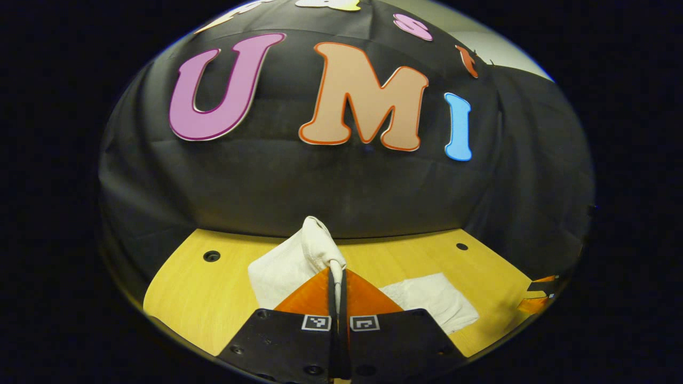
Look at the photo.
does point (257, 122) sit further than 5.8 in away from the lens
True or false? true
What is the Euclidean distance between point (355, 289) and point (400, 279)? 13.8 in
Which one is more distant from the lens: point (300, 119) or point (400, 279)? point (400, 279)
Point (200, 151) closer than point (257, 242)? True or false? true
